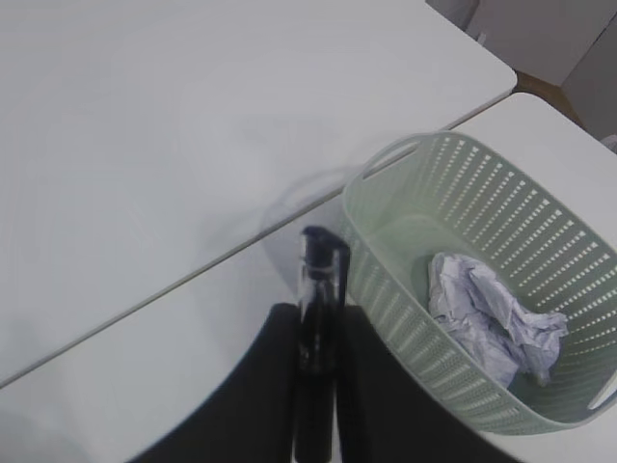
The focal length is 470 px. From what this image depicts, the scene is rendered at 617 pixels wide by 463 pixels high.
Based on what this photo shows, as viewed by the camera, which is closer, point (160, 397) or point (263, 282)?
point (160, 397)

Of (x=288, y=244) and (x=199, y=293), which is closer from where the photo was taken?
(x=199, y=293)

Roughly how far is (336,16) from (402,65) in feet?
0.375

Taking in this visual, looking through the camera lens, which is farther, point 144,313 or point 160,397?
point 144,313

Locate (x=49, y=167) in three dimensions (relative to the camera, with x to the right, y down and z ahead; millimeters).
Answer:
(-225, -42, 415)

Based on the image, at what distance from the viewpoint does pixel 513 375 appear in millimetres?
348

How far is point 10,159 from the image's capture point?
0.413 meters

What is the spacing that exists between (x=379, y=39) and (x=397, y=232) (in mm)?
302

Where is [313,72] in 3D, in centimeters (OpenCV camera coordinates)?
(0.5, -16.6, 55.2)

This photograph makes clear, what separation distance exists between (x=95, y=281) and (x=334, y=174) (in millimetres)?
233

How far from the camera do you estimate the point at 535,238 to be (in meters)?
0.391

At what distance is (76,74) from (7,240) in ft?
0.650

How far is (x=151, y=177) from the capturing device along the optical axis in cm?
42.7

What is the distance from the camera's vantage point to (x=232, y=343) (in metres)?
0.354

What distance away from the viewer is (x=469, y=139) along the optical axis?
0.392 m

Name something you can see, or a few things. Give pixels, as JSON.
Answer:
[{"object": "green basket", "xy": [386, 251]}]

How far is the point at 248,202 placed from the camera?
16.95 inches

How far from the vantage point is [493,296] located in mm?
347
